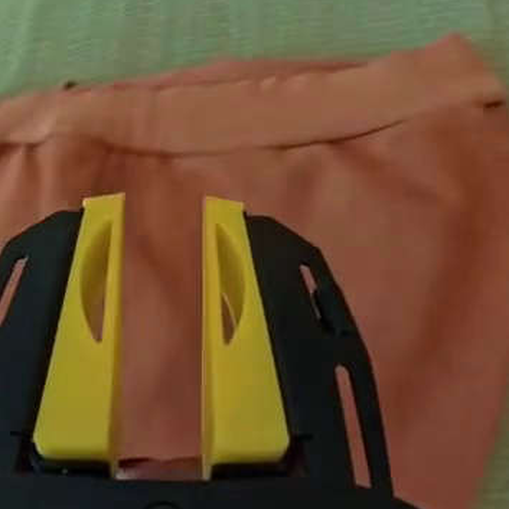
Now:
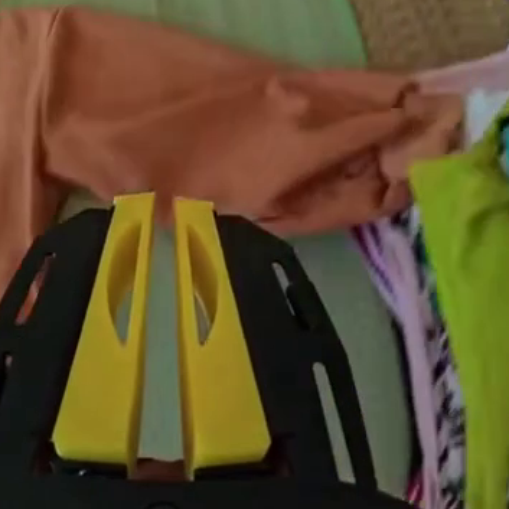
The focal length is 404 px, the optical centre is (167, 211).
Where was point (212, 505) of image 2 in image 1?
on the gripper
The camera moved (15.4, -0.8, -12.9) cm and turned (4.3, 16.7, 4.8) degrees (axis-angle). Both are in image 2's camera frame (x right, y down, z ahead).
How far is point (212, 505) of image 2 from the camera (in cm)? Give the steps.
Same point in image 1: it moves with the camera, so can't triangulate
Estimated depth ≈ 4.7 cm
